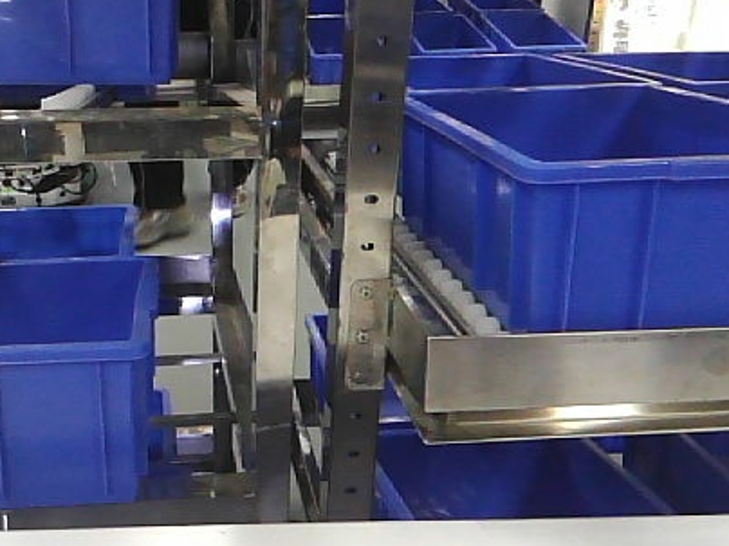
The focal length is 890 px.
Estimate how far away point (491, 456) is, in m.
1.401
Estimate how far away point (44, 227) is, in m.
1.573
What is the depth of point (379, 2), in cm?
74.9
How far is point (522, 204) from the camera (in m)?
0.756
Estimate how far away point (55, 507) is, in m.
0.899
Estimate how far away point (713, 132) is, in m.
1.009
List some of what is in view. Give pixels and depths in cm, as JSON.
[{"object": "right blue plastic bin", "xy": [594, 206], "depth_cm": 74.3}]
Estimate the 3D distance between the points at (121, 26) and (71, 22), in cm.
6.4
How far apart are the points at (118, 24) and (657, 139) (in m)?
0.706
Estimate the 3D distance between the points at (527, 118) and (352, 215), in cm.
45.6
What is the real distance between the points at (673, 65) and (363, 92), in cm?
115.7
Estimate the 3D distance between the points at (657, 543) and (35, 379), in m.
0.584
